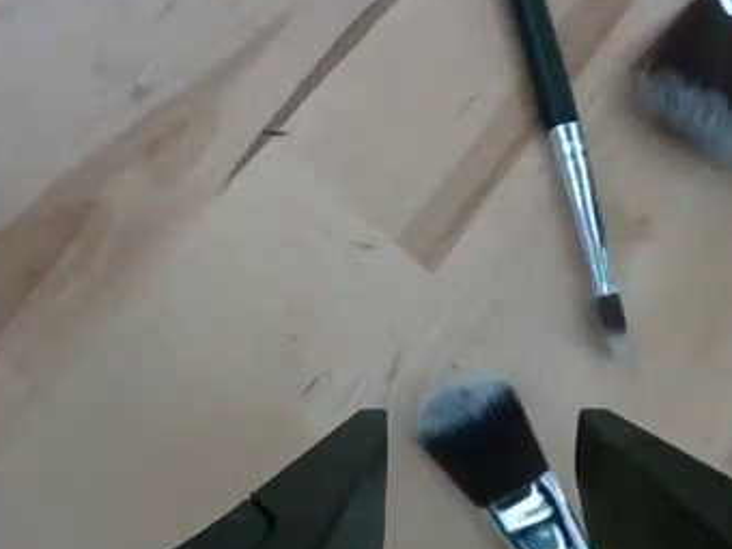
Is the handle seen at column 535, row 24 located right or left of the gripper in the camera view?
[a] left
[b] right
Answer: b
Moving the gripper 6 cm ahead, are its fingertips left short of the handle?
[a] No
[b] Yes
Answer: b
